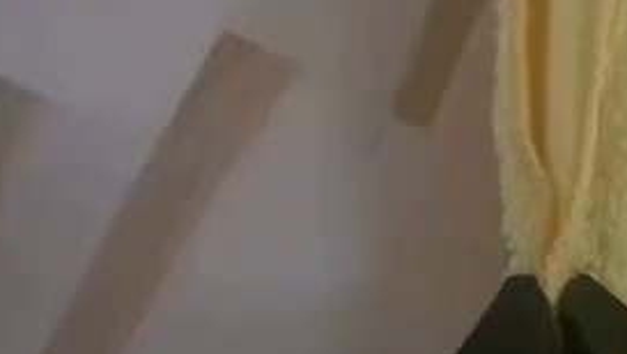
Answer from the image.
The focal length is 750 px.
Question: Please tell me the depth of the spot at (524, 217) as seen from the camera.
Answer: 14.4 cm

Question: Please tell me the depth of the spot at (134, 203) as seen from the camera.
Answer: 13.6 cm

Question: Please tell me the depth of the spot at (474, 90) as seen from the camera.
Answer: 15.2 cm

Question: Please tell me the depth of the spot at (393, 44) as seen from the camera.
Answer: 15.0 cm

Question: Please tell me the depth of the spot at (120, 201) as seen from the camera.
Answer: 13.5 cm

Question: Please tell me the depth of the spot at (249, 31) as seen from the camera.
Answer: 14.5 cm

